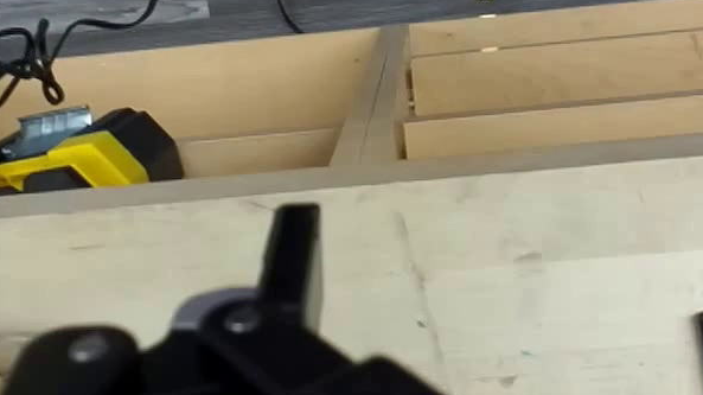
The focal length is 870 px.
### How much distance separates the camera from pixel (346, 82), in cm?
121

### How much distance separates the camera from pixel (2, 228), in cm?
42

### How much distance separates the camera from pixel (639, 278), in cm?
40

### How much distance separates the camera from pixel (521, 68), in cm?
103

### How much distance separates the camera from pixel (664, 123), in cm?
70

### How much distance separates the camera from pixel (522, 317), in cm?
41

